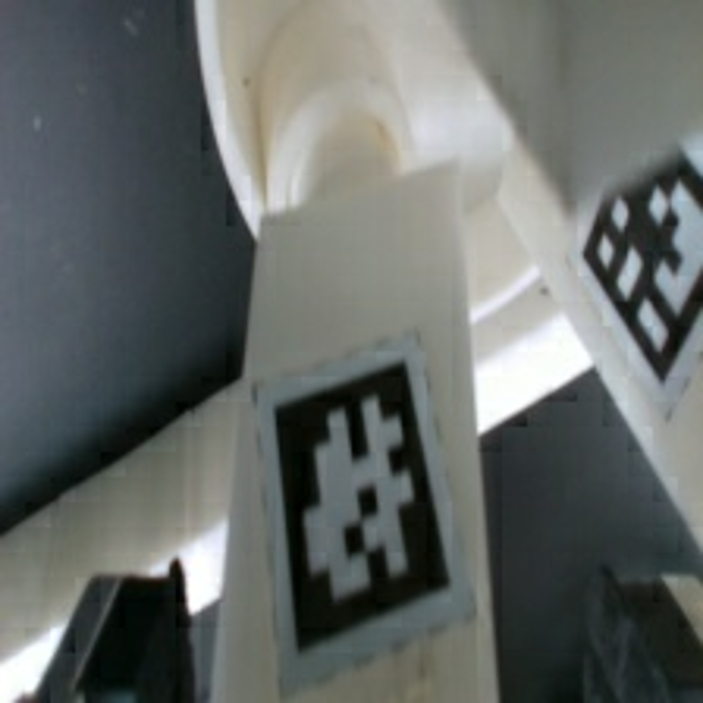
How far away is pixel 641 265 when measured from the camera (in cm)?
8.7

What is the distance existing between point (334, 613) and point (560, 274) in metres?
0.066

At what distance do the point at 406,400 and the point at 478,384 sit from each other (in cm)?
7.4

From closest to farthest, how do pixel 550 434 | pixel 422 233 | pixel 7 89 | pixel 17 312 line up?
pixel 422 233 < pixel 7 89 < pixel 17 312 < pixel 550 434

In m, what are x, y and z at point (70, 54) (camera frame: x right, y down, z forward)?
(-0.066, -0.038, 0.114)

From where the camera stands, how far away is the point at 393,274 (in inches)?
3.15

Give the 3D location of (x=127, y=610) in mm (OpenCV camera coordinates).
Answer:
(-34, 22, 74)

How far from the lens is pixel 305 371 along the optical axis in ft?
0.245

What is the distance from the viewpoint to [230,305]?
15.5 centimetres

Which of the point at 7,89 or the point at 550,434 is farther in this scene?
the point at 550,434

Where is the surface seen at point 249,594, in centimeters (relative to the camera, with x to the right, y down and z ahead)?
(-1.4, 1.8, 6.5)

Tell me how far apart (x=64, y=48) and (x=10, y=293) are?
48mm

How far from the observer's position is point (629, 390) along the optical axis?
92 millimetres

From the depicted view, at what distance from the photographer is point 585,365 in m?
0.149

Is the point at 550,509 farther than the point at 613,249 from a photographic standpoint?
Yes

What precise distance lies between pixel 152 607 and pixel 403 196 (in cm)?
5.4

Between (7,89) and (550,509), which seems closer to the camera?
(7,89)

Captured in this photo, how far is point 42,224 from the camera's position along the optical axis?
131 mm

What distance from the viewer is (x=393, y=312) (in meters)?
0.078

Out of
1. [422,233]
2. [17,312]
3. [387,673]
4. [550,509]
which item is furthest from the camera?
[550,509]

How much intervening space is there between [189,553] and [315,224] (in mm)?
94

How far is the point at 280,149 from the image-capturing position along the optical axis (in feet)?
0.339
